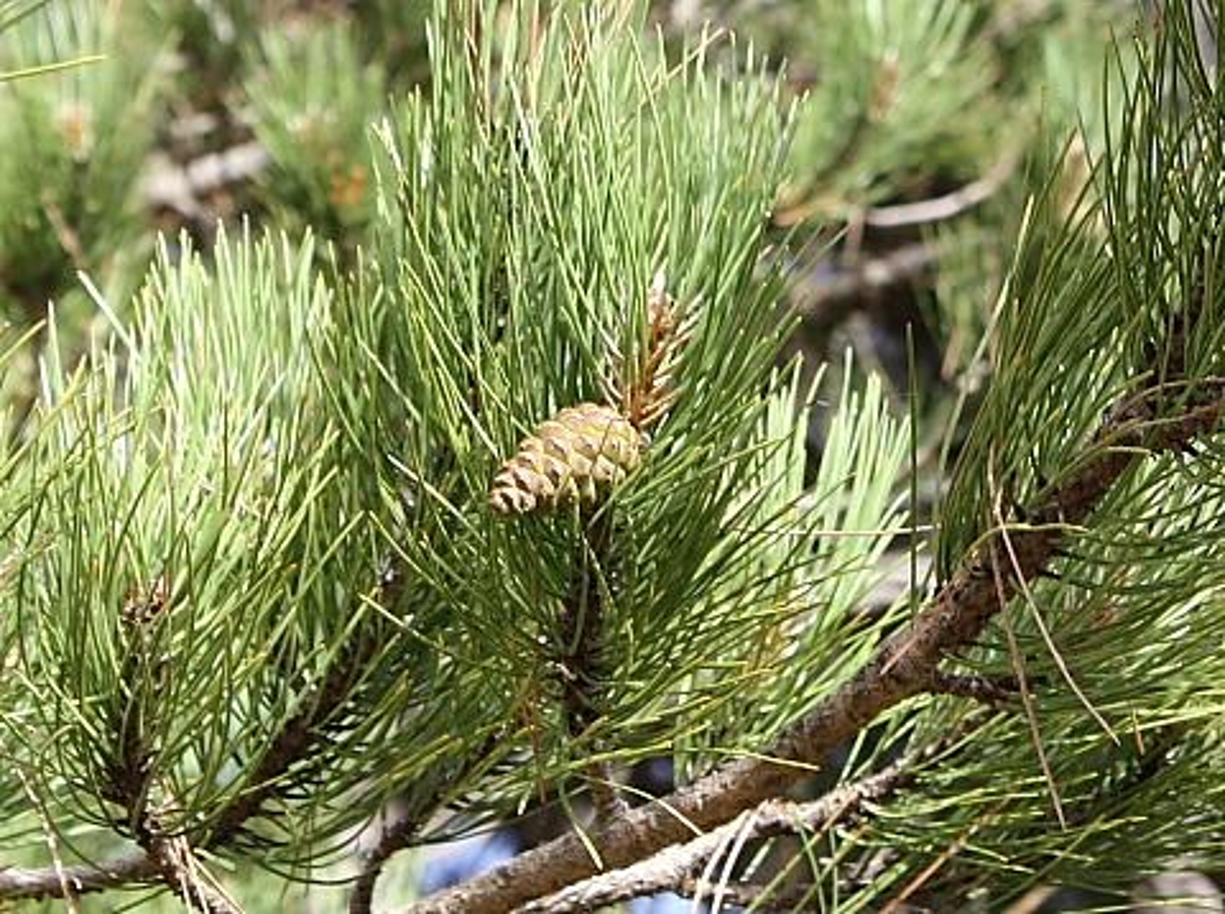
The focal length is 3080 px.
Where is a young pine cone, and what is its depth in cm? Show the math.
Position in the image: (567, 460)
Edges: (491, 501), (634, 427)
Apparent span = √((634 − 491)² + (501 − 427)²) = 161 px
True span ≈ 5.7 cm
Distance from the camera = focal length × true span ÷ apparent span = 3080 × 5.7 ÷ 161 = 109.0 cm
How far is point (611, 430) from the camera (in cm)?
109.5
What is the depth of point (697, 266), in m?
1.16
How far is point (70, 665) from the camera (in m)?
1.17
